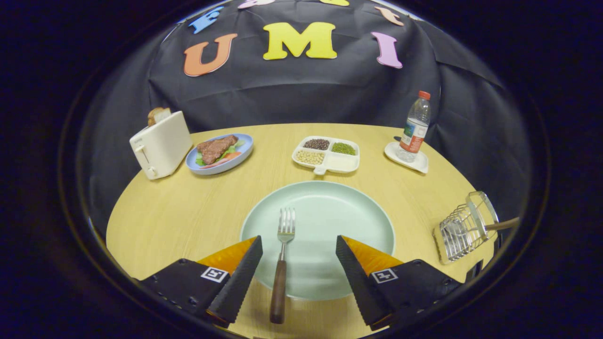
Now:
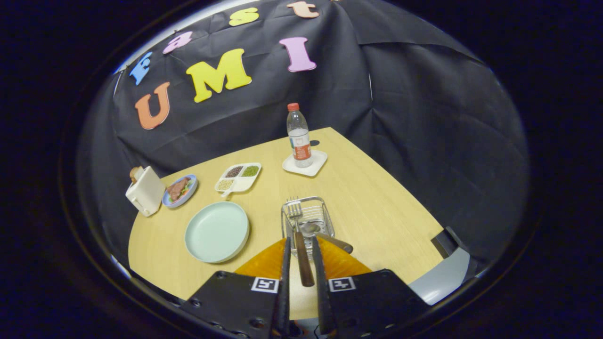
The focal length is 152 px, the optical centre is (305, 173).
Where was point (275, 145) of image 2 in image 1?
[355, 129]
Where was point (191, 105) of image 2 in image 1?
[257, 61]
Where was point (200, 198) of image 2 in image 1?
[259, 169]
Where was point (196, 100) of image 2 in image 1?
[265, 56]
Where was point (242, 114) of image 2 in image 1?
[318, 86]
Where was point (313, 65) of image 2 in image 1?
[400, 65]
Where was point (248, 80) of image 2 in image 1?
[333, 55]
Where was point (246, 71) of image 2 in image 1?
[333, 46]
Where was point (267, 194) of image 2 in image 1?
[381, 183]
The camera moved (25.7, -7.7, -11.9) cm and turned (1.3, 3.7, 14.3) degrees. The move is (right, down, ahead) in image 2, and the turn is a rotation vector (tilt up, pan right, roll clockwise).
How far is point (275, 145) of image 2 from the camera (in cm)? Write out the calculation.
Match in image 1: (355, 129)
Lens distortion: too large to triangulate
Estimated depth ≈ 72.2 cm
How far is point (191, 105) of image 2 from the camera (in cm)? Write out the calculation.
Match in image 1: (257, 61)
Lens distortion: too large to triangulate
Estimated depth ≈ 59.1 cm
